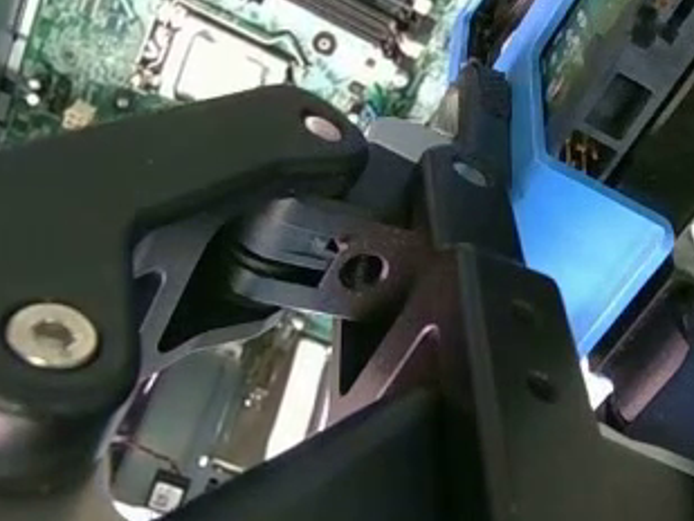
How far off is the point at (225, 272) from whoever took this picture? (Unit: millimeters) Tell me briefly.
Roughly 110 millimeters from the viewpoint.
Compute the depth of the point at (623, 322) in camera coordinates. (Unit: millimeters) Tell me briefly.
About 134 millimeters from the camera.
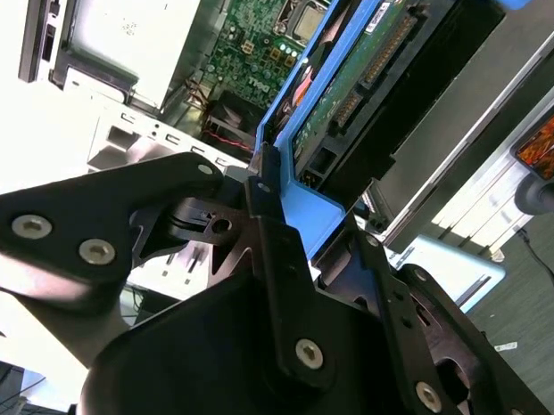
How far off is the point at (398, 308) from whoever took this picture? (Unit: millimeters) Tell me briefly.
Roughly 90 millimeters from the viewpoint.
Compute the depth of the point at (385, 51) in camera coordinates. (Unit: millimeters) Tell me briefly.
About 114 millimeters from the camera.
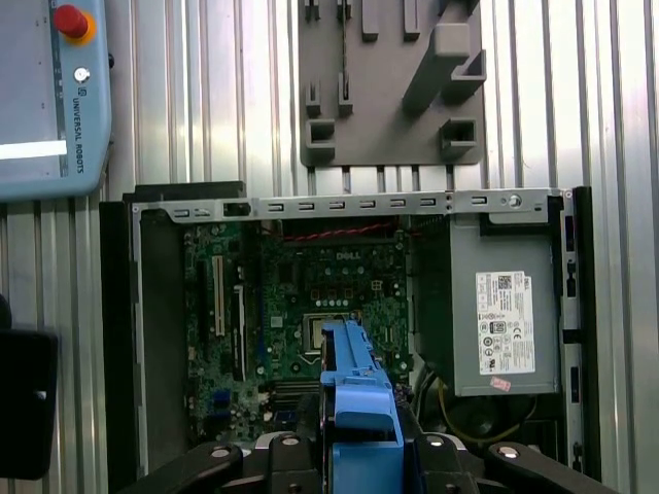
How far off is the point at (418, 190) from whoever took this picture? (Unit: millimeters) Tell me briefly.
Roughly 466 millimeters from the viewpoint.
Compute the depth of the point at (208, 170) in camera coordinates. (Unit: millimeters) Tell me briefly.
About 463 millimeters from the camera.
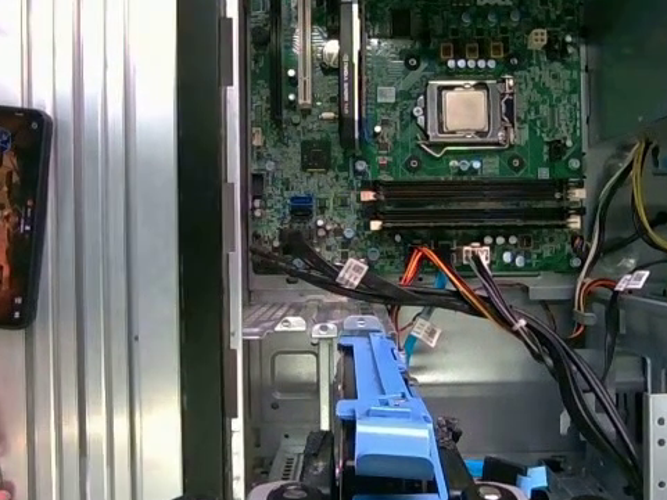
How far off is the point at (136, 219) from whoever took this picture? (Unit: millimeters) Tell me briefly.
Roughly 422 millimeters from the viewpoint.
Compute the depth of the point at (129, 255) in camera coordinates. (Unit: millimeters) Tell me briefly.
About 423 millimeters from the camera.
